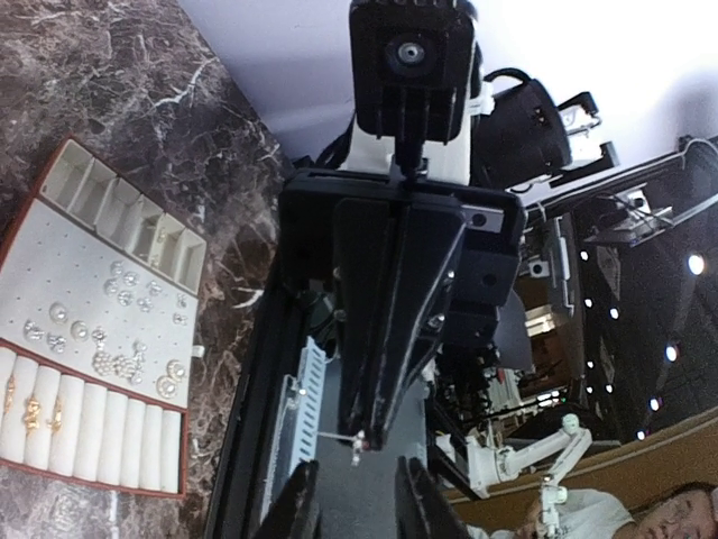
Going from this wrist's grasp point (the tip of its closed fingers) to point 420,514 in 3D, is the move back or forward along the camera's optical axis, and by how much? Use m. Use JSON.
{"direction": "back", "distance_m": 0.026}

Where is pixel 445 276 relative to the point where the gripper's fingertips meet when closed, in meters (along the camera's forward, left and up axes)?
(0.025, -0.028, 0.052)

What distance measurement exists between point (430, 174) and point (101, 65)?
1.077 feet

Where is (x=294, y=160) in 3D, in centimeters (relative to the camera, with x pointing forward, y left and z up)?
(65.4, 9.7, 19.5)

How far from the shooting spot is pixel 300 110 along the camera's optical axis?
1.992 feet

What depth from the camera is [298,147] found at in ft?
2.144

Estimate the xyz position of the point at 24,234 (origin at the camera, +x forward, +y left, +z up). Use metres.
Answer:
(0.165, 0.186, 0.021)

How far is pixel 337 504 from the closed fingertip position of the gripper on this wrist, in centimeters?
35.6

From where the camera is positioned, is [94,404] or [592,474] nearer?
[94,404]

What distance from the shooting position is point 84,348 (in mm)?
183

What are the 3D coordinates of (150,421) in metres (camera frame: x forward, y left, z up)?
(0.209, 0.126, -0.095)

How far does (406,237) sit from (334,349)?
1.342ft

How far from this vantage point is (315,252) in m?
0.161

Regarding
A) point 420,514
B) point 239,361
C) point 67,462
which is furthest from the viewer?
point 239,361

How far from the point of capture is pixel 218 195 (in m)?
0.392

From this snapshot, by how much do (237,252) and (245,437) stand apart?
0.187 m

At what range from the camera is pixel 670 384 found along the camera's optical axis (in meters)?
2.688

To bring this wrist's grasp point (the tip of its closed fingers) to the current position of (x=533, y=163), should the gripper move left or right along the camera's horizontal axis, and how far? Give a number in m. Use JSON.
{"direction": "right", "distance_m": 0.100}

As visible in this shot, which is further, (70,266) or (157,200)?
(157,200)

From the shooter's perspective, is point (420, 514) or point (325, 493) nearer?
point (420, 514)

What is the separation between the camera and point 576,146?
33.0 centimetres

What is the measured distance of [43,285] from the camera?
6.69 inches

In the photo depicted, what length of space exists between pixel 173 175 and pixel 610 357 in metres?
4.613

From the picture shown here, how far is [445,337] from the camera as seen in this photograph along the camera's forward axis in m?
0.171

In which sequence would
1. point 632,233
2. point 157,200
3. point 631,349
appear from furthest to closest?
point 631,349 > point 632,233 > point 157,200

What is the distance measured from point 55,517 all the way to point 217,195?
1.089ft

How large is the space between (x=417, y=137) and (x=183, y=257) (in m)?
0.235
